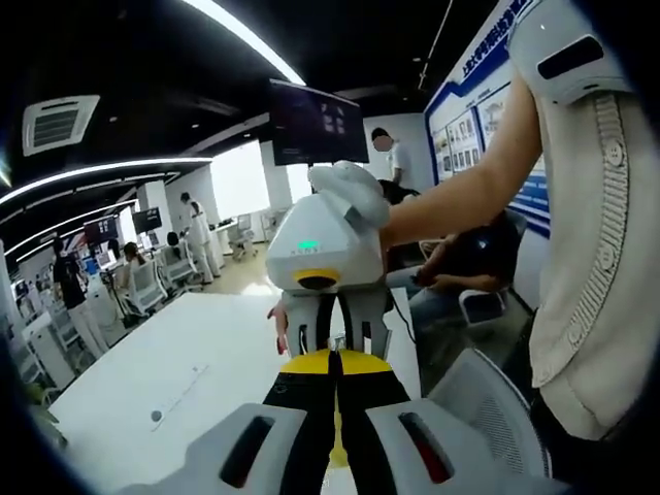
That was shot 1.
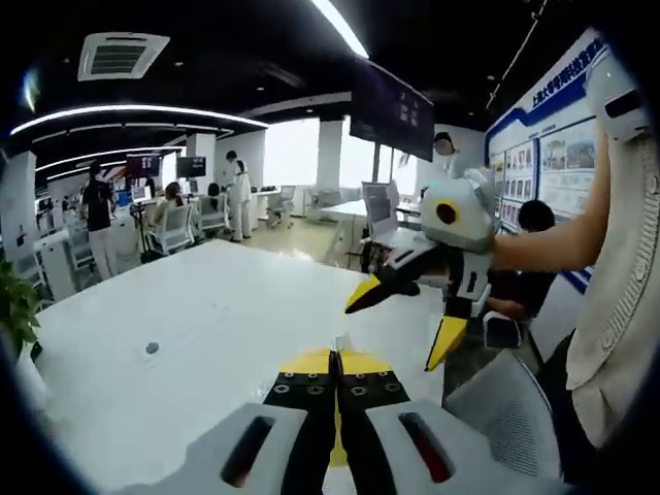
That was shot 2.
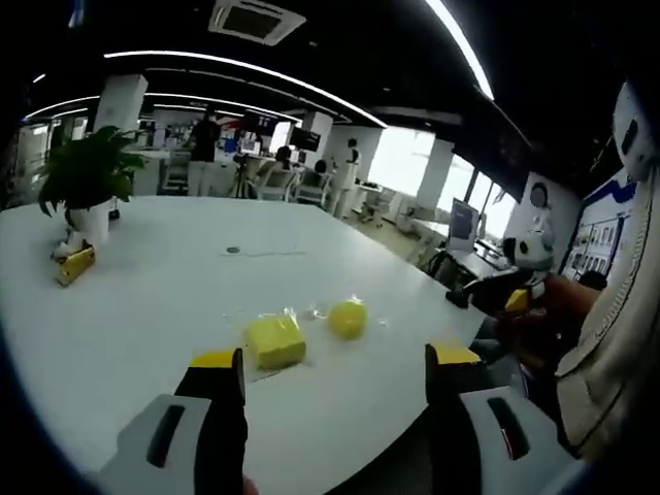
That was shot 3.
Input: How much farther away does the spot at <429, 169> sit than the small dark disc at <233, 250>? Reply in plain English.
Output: Close to 4.06 m.
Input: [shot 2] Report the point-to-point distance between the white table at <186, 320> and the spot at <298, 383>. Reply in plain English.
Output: About 0.58 m apart.
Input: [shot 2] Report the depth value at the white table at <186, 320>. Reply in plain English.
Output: It's 0.47 m away.
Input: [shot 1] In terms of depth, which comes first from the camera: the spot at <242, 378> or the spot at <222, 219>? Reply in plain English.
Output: The nearer one is the spot at <242, 378>.
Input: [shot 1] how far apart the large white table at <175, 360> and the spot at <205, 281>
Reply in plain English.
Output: My estimate is 3.35 m.
